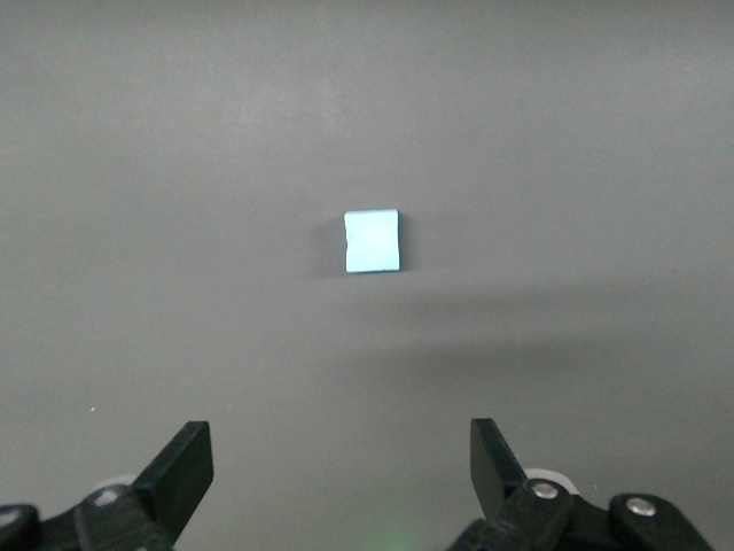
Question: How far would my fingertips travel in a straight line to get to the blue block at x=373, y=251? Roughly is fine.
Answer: 33 centimetres

